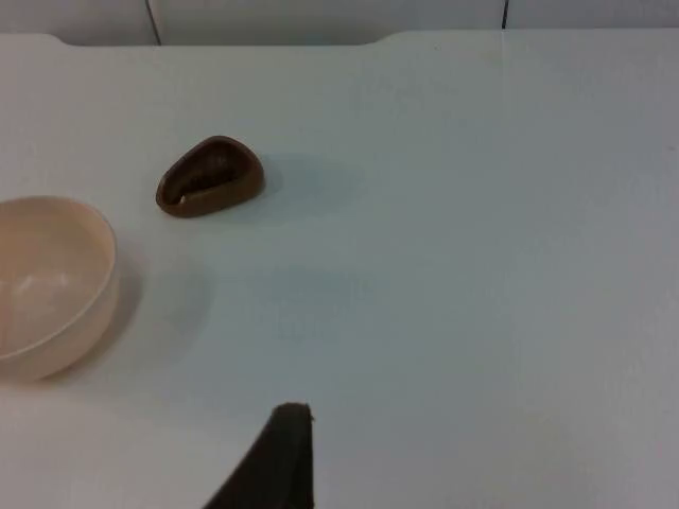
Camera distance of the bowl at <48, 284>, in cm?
about 51.5 cm

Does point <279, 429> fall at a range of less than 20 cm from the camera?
yes

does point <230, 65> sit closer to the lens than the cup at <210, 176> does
no

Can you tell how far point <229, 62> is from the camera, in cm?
about 71.2 cm

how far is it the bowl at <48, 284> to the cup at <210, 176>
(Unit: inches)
about 6.2 in

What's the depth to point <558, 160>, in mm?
about 579 mm

